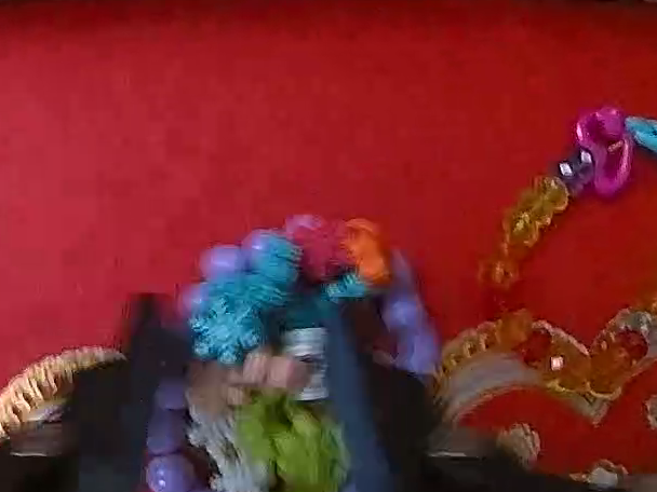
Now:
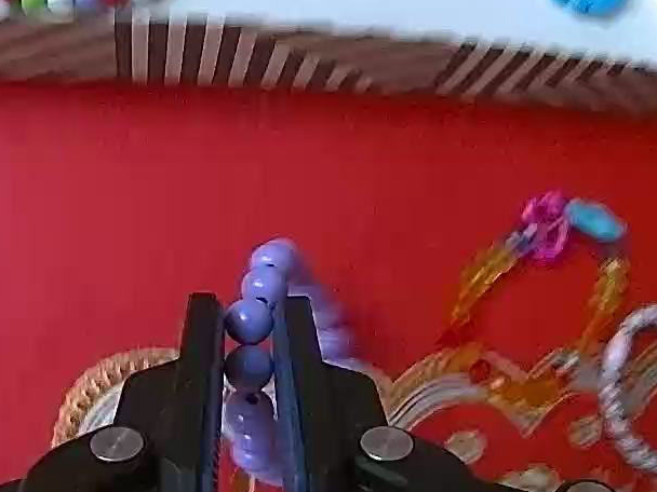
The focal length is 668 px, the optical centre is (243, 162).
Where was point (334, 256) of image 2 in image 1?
[338, 208]
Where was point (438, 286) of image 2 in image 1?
[472, 237]
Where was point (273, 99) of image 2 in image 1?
[239, 3]
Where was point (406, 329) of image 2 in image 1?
[437, 299]
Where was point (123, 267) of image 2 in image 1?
[50, 239]
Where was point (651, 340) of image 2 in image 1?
out of view
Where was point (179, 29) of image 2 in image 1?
out of view
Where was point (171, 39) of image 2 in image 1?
out of view
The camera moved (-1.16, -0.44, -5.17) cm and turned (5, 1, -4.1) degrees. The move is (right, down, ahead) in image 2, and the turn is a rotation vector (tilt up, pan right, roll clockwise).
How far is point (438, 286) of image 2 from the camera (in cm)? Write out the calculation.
Match in image 1: (472, 237)
Lens distortion: too large to triangulate
Estimated depth ≈ 20.0 cm
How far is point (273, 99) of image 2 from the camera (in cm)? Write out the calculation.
Match in image 1: (239, 3)
Lens distortion: small
Corrected for the turn = (239, 3) rotated by (-5, -1, 4.1) degrees = (237, 63)
Parallax in x = 237 − 273 = -36 px
Pixels from centre = 237 − 243 = -6 px
Depth = (focal length × move right − pixels from centre × move ahead) / parallax = (668 × (-1.16) − (-6) × (-5.17)) / (-36) = (-774.88 − 31.02) / (-36) = -805.9 / (-36) = 22.4 cm
